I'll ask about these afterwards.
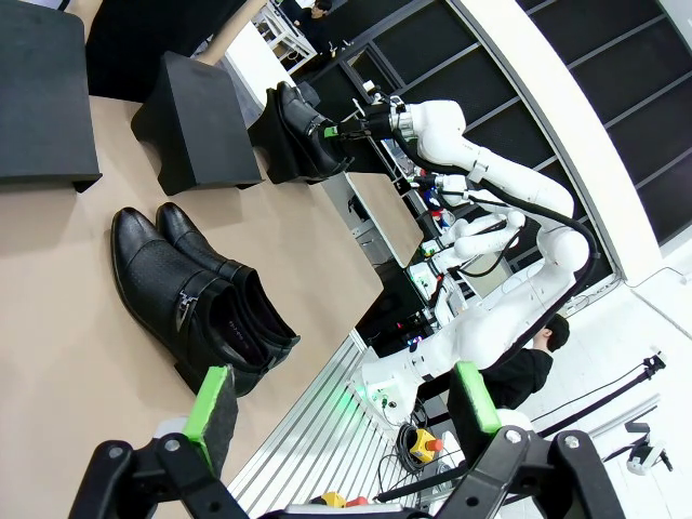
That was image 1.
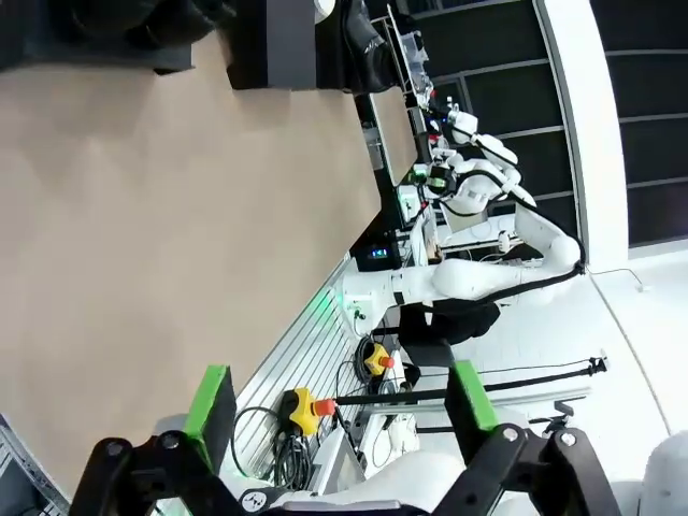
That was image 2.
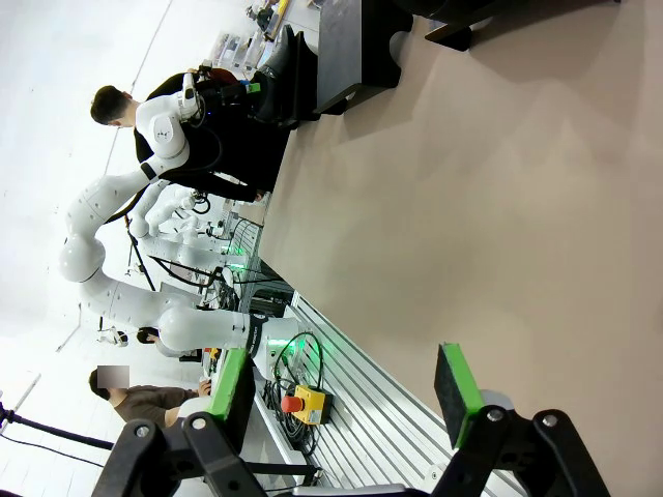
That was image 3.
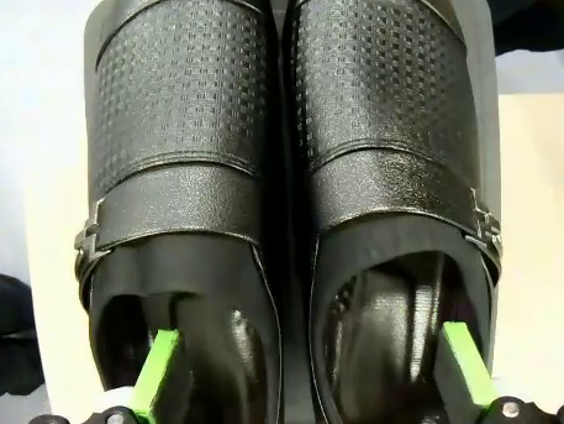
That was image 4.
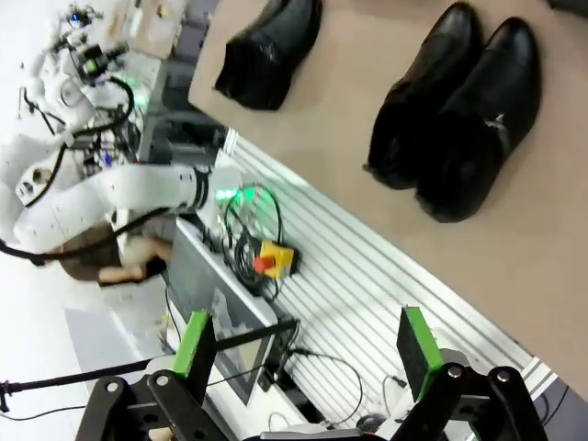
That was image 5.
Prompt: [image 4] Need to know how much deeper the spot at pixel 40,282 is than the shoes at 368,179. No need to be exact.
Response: approximately 0.2 m

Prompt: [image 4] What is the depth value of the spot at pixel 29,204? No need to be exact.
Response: approximately 0.3 m

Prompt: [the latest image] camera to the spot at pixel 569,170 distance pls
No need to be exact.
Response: approximately 0.3 m

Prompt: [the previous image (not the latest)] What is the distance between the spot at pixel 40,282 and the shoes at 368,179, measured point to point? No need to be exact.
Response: approximately 0.3 m

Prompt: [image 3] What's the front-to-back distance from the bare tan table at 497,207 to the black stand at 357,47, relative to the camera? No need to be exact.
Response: approximately 0.2 m

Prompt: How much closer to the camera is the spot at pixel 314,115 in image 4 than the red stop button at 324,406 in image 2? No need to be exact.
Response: 0.6 m

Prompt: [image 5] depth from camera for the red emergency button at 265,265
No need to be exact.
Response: approximately 0.8 m

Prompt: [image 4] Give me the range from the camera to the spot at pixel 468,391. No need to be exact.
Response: approximately 0.1 m

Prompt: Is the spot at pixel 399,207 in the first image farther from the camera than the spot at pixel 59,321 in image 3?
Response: no

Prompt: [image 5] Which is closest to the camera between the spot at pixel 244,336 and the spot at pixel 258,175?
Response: the spot at pixel 244,336

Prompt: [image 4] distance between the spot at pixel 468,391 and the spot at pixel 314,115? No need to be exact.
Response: approximately 0.1 m

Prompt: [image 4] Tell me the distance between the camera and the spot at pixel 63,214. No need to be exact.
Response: approximately 0.3 m

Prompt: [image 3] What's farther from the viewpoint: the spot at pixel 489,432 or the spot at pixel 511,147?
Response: the spot at pixel 511,147

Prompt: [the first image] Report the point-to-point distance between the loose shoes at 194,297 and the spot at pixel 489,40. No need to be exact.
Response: approximately 4.3 m

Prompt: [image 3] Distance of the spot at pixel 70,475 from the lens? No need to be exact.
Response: approximately 2.1 m

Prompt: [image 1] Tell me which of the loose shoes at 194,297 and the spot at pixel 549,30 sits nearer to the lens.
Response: the loose shoes at 194,297

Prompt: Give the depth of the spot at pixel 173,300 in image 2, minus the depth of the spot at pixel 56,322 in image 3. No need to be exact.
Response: -4.1 m

